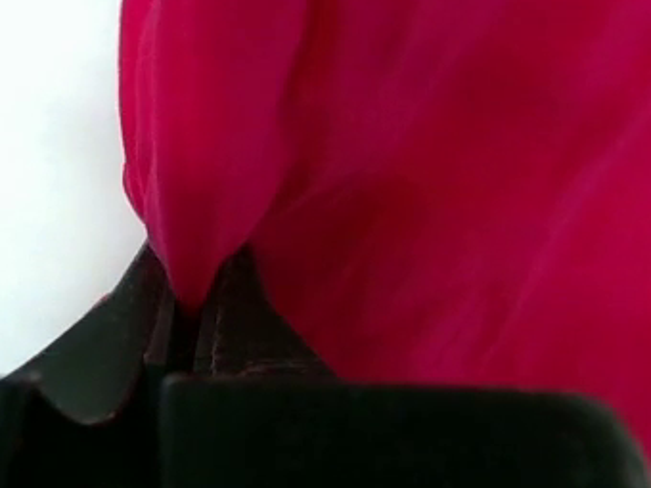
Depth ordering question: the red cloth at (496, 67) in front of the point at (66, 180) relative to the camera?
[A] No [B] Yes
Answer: B
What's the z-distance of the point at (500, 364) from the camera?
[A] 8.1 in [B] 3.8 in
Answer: A
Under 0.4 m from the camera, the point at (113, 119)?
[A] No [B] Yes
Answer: B
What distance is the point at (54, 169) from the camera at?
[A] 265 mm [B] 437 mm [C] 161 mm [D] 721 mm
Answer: A
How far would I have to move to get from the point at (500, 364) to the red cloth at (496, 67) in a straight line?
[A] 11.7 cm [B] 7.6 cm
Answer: B
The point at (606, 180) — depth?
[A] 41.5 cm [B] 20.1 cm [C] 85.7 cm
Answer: B
